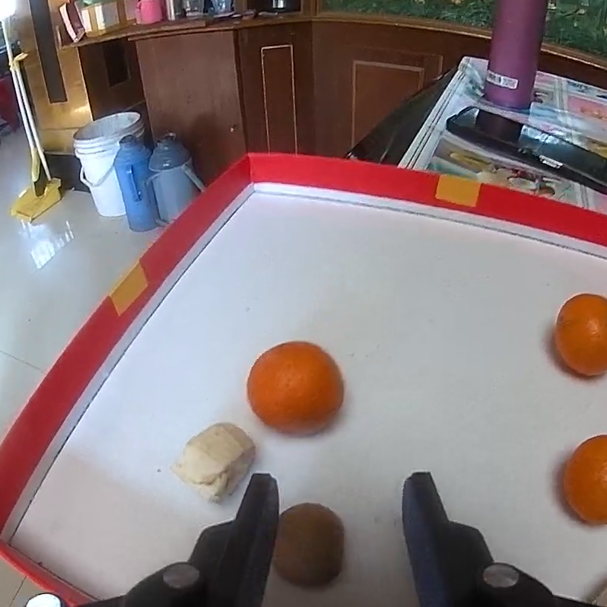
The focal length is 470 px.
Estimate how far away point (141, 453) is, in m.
0.166
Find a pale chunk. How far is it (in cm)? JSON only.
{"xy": [213, 460], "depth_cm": 13.8}
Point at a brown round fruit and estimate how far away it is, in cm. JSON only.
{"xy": [308, 543], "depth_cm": 12.9}
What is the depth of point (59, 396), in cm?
16.5
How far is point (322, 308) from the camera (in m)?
0.216
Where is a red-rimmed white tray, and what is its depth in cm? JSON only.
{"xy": [443, 191], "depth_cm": 25.8}
